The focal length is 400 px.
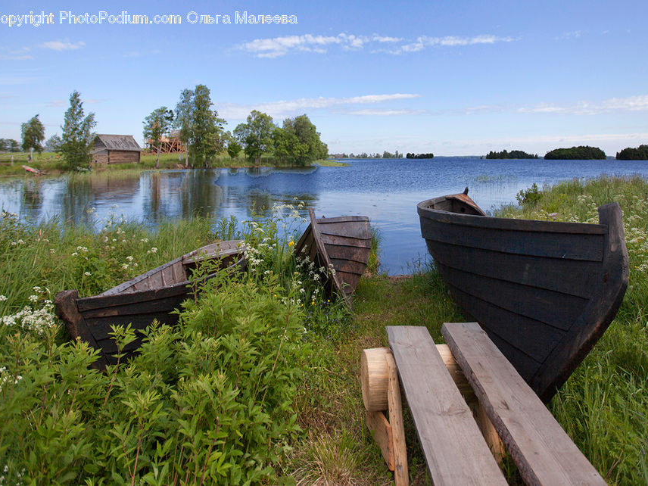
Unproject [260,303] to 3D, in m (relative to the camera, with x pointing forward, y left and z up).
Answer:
(2.76, 0.44, -0.42)

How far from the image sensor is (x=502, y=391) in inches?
90.4

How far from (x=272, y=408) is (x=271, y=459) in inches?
12.6

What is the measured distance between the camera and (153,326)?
2.53 m

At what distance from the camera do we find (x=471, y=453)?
1.85m

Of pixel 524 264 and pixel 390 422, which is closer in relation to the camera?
pixel 390 422

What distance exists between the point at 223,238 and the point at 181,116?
55.3m

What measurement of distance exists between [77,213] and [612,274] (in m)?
18.7

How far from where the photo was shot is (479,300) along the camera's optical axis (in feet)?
13.4

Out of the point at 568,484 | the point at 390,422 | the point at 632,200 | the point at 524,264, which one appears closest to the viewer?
the point at 568,484

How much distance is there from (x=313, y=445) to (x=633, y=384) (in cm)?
249

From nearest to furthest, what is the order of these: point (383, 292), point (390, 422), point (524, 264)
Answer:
point (390, 422)
point (524, 264)
point (383, 292)

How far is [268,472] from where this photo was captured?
7.30 ft

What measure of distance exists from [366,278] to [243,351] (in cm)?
580

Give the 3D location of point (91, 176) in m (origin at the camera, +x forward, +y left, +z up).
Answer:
(39.36, 22.72, 6.54)

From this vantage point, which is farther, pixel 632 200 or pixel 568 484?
pixel 632 200

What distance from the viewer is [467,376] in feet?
8.26

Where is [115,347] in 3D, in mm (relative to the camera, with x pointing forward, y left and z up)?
(3869, 2003, -1008)

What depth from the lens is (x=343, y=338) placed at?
4762mm

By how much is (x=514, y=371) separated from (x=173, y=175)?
5075 cm

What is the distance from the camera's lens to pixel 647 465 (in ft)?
7.25

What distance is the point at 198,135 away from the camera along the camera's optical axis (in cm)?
5785
